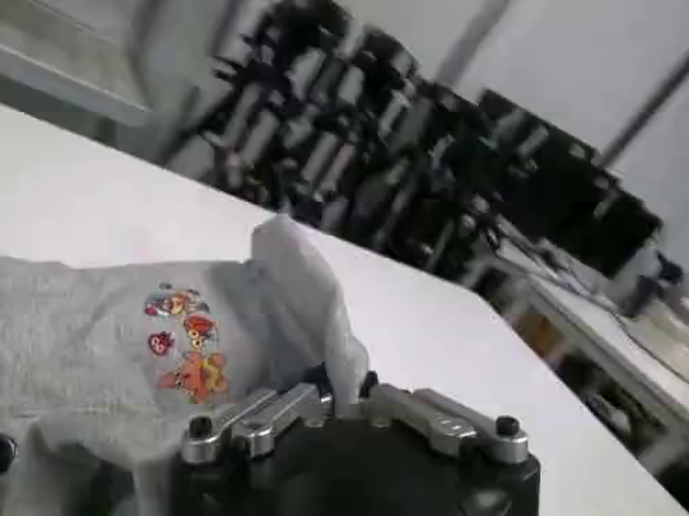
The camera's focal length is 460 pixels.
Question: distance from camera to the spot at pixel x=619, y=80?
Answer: The spot at pixel x=619, y=80 sits about 227.2cm away.

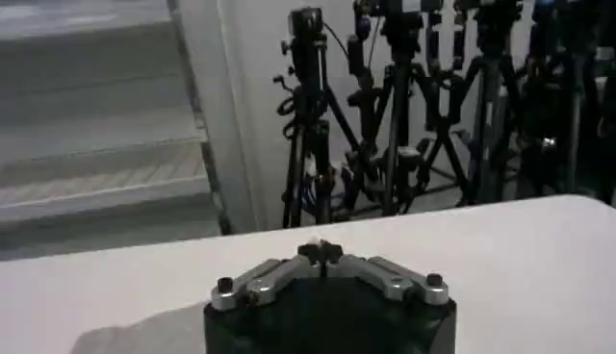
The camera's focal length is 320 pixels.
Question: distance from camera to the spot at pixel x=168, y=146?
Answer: The spot at pixel x=168, y=146 sits about 100.5cm away.

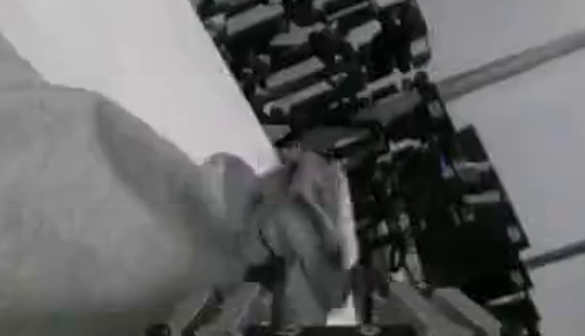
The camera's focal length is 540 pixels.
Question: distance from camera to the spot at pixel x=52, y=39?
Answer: The spot at pixel x=52, y=39 sits about 29.2cm away.

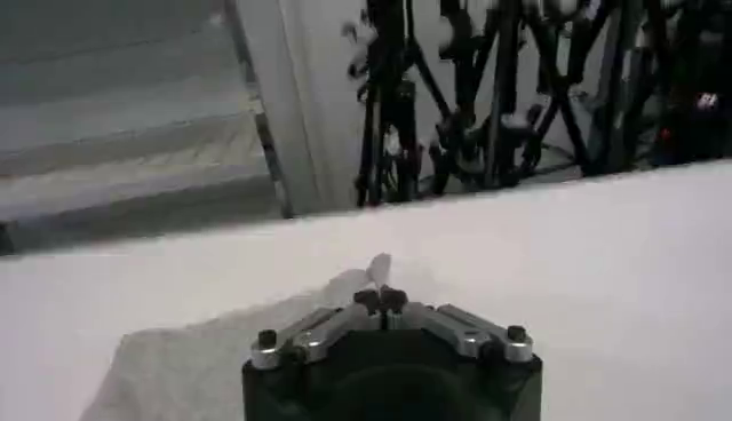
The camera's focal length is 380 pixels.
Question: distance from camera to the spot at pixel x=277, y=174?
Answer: The spot at pixel x=277, y=174 sits about 60.1cm away.

